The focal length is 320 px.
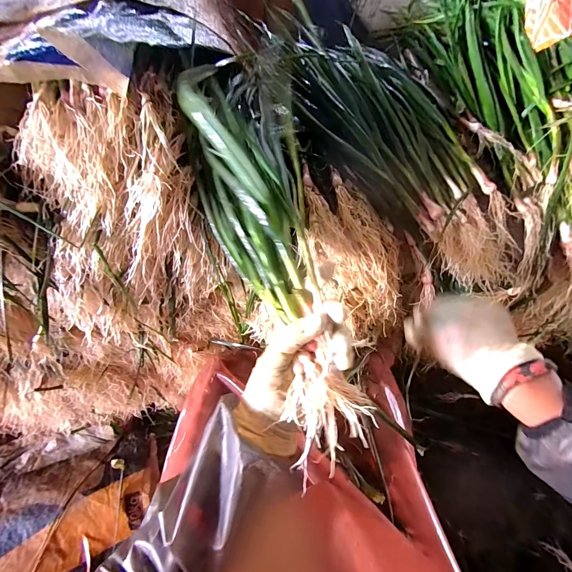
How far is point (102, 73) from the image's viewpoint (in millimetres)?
301

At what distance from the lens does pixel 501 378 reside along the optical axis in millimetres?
270

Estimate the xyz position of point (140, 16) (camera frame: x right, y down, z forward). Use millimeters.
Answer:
(-154, -286, 339)

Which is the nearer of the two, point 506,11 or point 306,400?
point 306,400

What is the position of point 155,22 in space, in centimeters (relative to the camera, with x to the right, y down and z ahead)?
(-13.9, -28.2, 34.1)

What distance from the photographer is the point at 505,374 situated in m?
0.267

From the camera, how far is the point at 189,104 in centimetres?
30.6

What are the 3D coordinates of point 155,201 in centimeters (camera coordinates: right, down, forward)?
(-13.5, -8.7, 33.0)

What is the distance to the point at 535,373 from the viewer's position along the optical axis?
262 mm

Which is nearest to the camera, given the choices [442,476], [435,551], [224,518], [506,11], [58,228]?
[224,518]

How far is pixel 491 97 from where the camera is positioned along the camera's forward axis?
462mm

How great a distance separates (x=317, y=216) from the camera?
1.300 ft

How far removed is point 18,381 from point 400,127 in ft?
2.489

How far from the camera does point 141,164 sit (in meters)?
0.331

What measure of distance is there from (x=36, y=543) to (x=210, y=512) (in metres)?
0.692

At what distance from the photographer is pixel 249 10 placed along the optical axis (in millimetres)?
648

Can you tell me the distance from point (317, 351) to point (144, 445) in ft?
2.373

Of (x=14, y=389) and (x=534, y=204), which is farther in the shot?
(x=14, y=389)

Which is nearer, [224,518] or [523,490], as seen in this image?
[224,518]

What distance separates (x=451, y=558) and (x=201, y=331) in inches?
17.89

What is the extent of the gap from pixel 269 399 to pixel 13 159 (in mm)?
370

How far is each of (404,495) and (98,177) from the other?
531 millimetres

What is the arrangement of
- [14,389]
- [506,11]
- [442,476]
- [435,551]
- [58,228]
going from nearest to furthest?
[58,228] < [435,551] < [506,11] < [14,389] < [442,476]
